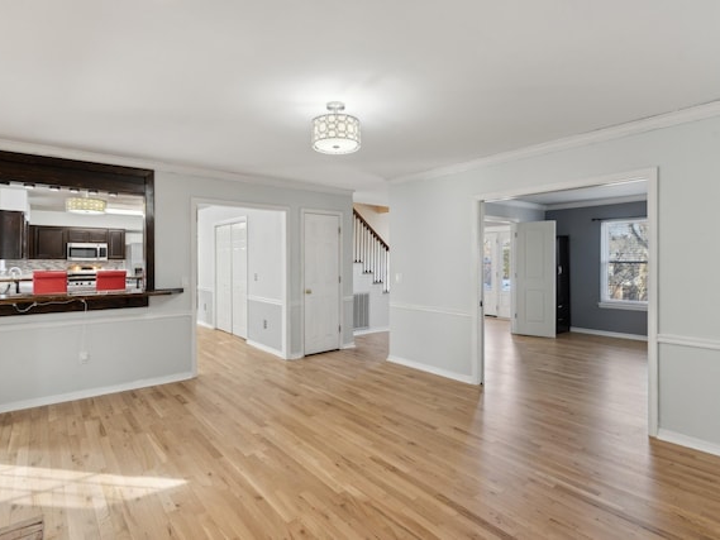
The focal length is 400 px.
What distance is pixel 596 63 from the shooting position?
227 cm

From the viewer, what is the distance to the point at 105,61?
7.50ft

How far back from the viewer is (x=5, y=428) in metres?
3.43

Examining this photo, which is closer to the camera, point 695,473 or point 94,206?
point 695,473

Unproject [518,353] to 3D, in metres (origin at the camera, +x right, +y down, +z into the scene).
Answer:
(2.42, 1.27, 6.03)

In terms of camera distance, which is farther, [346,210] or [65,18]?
[346,210]

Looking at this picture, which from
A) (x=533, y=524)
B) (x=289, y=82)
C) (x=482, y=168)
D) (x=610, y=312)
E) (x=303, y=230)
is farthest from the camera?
(x=610, y=312)

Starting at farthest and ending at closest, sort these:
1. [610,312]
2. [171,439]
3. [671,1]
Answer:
1. [610,312]
2. [171,439]
3. [671,1]

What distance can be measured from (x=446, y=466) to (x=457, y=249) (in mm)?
2612

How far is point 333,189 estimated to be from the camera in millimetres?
6120

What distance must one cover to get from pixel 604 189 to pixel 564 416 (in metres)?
4.15

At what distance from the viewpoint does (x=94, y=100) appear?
9.31 feet

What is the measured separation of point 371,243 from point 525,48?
5945mm

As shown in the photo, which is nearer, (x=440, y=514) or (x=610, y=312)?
(x=440, y=514)

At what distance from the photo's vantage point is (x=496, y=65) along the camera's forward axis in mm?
2295

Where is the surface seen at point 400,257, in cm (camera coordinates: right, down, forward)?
(56, -17, 545)

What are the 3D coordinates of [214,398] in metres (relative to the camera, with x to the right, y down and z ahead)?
(-1.50, 1.34, 4.14)

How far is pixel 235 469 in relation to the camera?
273 cm

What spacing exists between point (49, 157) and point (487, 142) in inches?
170

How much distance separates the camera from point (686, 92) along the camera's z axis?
266 cm

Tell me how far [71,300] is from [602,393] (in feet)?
18.4

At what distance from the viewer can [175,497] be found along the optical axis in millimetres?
2406

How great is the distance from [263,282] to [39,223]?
3129 mm
